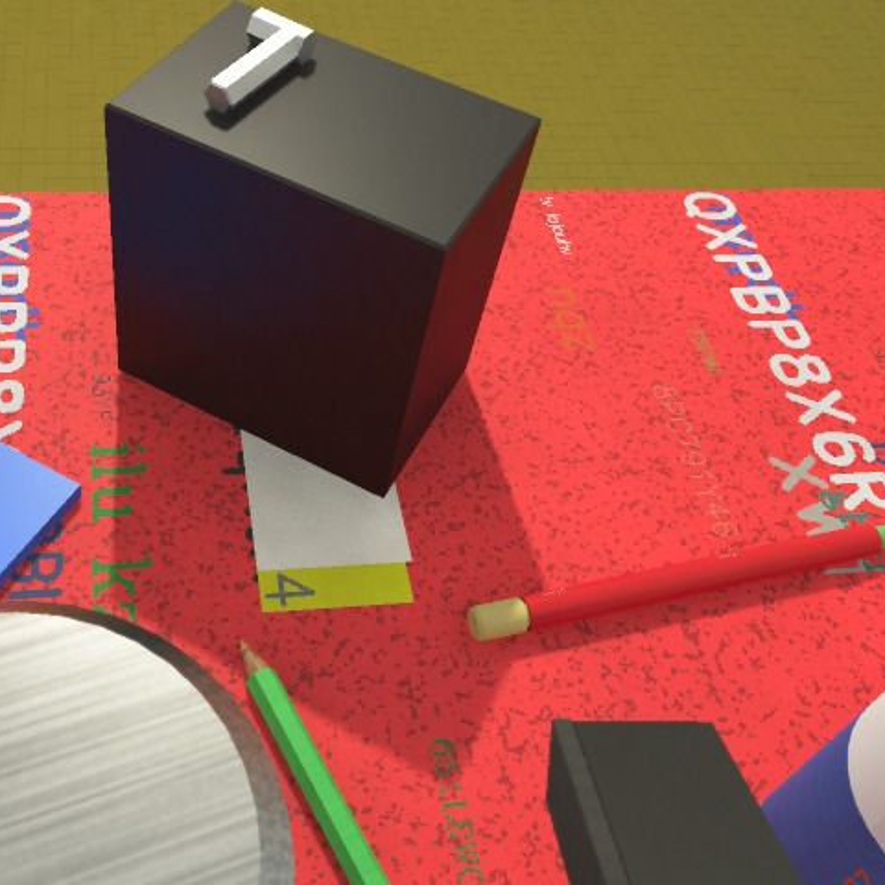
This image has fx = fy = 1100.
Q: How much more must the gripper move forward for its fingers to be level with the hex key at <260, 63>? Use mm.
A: The along-axis distance from the fingertips to the hex key at <260, 63> works out to 177 millimetres.
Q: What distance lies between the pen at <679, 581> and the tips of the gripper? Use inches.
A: From the fingertips, the distance to the pen at <679, 581> comes to 8.0 inches.
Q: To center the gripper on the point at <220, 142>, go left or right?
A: To bring the tool in line with the point at <220, 142>, nudge it left.
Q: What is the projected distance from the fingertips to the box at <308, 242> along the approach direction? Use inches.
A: The forward distance from the fingertips along the approach axis to the box at <308, 242> is 6.2 inches.
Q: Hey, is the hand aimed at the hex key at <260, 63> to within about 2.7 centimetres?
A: no
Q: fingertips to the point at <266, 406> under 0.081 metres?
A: no
